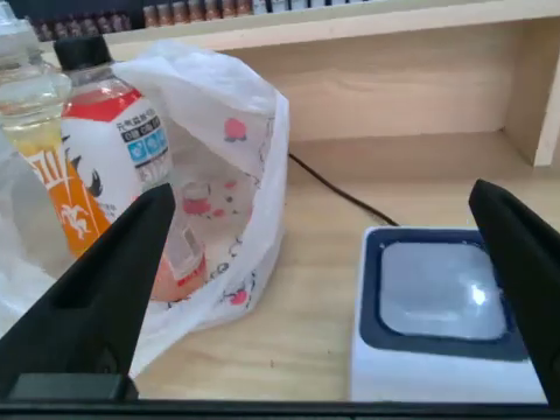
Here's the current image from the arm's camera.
How far from the camera would you say pixel <135, 236> is?
Approximately 0.095m
Tell me the distance from the viewpoint to pixel <541, 117>.
Approximately 0.397m
Give the 3D distance separating pixel <261, 75> and pixel <128, 161>.
Approximately 0.318m
